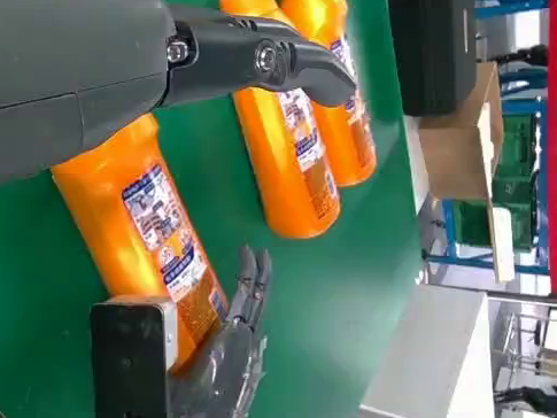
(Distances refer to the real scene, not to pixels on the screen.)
**Work out how far the spot at column 125, row 201 is from the spot at column 141, row 173. Round it. Spell it out.**
One inch

**does the spot at column 279, row 232 sit further than 50 inches away from the lens**
Nope

**What distance is the spot at column 125, row 201 from the camera at? Round it. Spell it out.**
Thirteen inches

